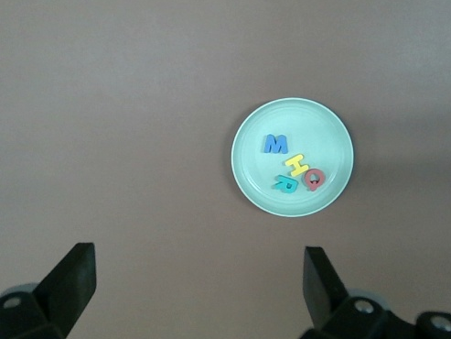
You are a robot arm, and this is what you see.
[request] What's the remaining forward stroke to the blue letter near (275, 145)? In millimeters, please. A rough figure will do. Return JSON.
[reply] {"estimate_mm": 438}
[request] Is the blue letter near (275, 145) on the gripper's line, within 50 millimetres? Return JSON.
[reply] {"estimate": false}
